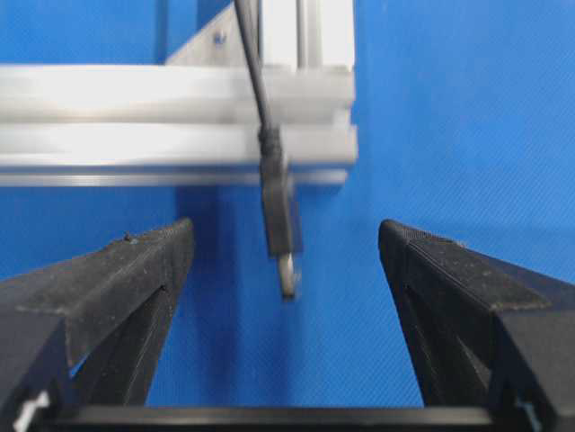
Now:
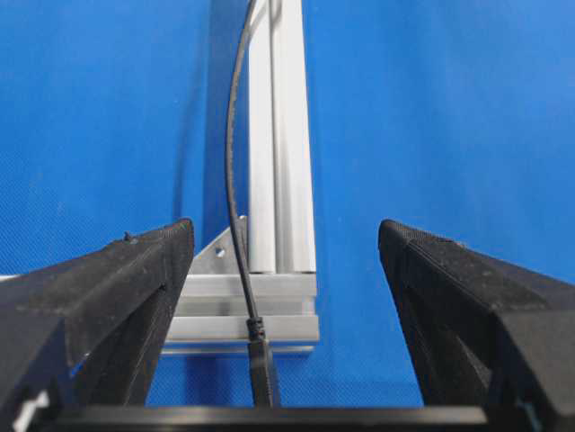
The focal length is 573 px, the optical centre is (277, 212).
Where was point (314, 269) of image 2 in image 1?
[351, 63]
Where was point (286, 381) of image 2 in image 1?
[310, 217]
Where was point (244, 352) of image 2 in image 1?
[255, 178]
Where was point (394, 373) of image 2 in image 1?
[453, 208]
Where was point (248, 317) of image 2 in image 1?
[259, 128]
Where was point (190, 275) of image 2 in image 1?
[177, 70]
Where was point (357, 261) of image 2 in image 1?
[406, 63]
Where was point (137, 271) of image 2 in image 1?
on the gripper
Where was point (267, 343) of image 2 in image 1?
[286, 161]
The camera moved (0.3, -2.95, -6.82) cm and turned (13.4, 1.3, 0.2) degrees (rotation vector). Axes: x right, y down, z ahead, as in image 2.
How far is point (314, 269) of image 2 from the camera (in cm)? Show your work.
Match in image 1: (351, 63)
Lens distortion: small
With the camera's turn undone = (351, 63) rotated by (-13.4, -1.3, -0.2) degrees = (335, 200)
Disparity in y = 200 − 269 = -69 px
Pixels from centre = 200 − 212 = -12 px
Depth = (focal length × move down − pixels from centre × move ahead) ÷ disparity = (573 × (-2.95) − (-12) × (-6.82)) ÷ (-69) = (-1690.35 − 81.84) ÷ (-69) = -1772.19 ÷ (-69) = 25.7 cm
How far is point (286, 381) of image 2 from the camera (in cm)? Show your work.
Match in image 1: (310, 217)
Lens distortion: small
With the camera's turn undone = (310, 217) rotated by (-13.4, -1.3, -0.2) degrees = (298, 354)
Disparity in y = 354 − 381 = -27 px
Pixels from centre = 354 − 212 = 142 px
Depth = (focal length × move down − pixels from centre × move ahead) ÷ disparity = (573 × (-2.95) − 142 × (-6.82)) ÷ (-27) = (-1690.35 − (-968.44)) ÷ (-27) = -721.91 ÷ (-27) = 26.7 cm
